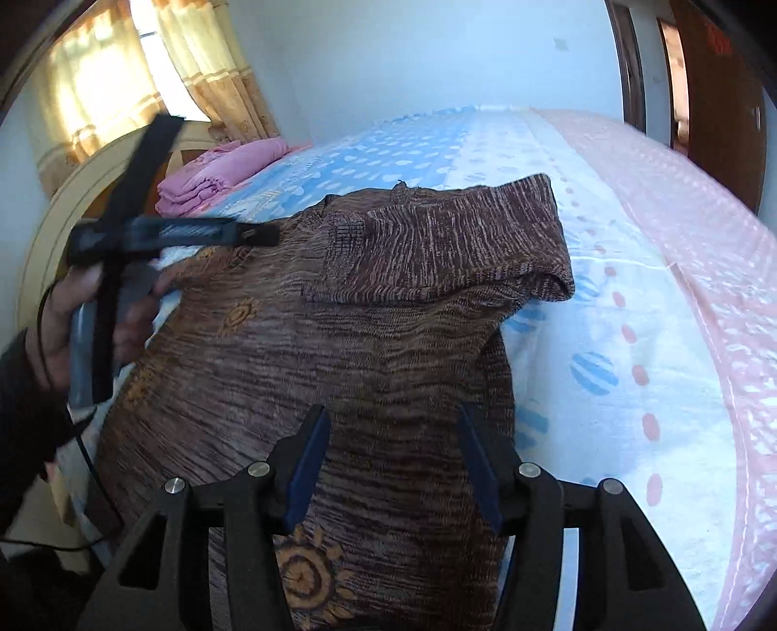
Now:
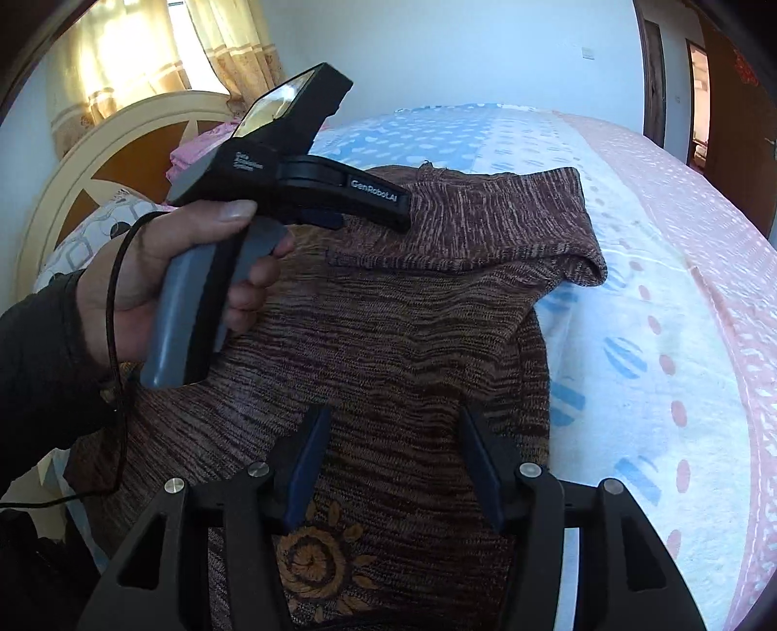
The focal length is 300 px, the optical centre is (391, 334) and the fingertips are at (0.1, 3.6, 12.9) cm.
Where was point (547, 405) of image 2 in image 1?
[512, 431]
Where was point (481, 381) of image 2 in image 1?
[450, 404]
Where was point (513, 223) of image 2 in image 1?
[482, 242]
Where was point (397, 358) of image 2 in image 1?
[369, 393]
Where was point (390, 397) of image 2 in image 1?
[363, 431]
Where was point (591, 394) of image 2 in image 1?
[556, 416]
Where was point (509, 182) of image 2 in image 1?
[480, 197]
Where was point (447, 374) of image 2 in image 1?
[413, 407]
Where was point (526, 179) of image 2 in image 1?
[497, 192]
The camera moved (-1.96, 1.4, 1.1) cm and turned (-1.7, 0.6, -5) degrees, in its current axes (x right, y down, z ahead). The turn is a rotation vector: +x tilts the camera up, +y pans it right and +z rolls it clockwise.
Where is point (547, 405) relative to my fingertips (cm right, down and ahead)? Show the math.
Match in image 1: (512, 431)
Lens distortion: too large to triangulate
Depth by eye ≈ 11.6 cm
Right of the camera ≈ 6.8 cm
Down from the camera ≈ 3.1 cm
From the fingertips = (right, down, depth) - fingertips = (6.8, 3.1, 11.6) - (0.1, 3.6, 12.9) = (6.7, -0.5, -1.3) cm
Would the fingertips close on that exact spot? no
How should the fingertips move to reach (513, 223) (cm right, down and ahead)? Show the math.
Match in image 1: (482, 242)
Lens distortion: too large to triangulate
Depth by eye ≈ 20.6 cm
Right of the camera ≈ 9.4 cm
Down from the camera ≈ -8.5 cm
From the fingertips = (right, down, depth) - fingertips = (9.4, -8.5, 20.6) - (0.1, 3.6, 12.9) = (9.3, -12.1, 7.7) cm
Would the fingertips close on that exact spot? no
